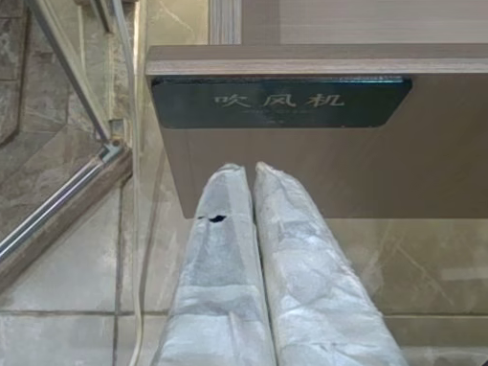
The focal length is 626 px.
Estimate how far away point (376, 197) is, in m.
0.35
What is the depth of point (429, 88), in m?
0.25
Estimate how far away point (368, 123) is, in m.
0.28
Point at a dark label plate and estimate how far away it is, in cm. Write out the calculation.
Position in the image: (278, 102)
Opposite edges: (154, 102), (401, 102)
Size in pixels = 401 − 154 = 247 px
Physical size ≈ 10.5 cm
Distance from the camera = focal length × physical size ÷ size in pixels = 626 × 10.5 ÷ 247 = 26.6 cm
